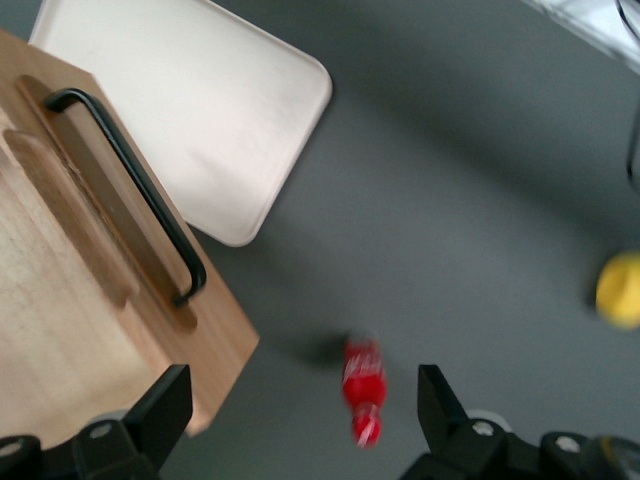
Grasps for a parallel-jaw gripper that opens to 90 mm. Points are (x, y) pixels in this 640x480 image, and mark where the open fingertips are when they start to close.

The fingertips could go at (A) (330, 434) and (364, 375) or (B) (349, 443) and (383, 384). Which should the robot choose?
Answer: B

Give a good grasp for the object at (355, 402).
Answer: [[342, 407], [388, 404]]

